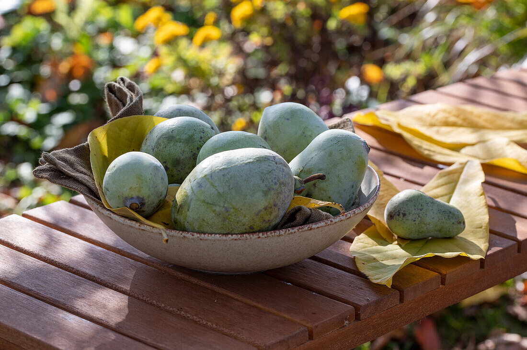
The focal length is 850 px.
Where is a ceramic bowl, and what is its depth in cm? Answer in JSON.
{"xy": [242, 244], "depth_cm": 78.5}
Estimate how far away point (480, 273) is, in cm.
95.4
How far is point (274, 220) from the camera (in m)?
0.805
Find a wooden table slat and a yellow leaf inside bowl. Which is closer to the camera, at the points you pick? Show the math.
Wooden table slat: at (261, 296), depth ≈ 84.7 cm
Yellow leaf inside bowl: at (120, 146), depth ≈ 93.2 cm
Depths: 84.7 < 93.2
Answer: wooden table slat
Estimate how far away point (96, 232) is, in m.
0.984
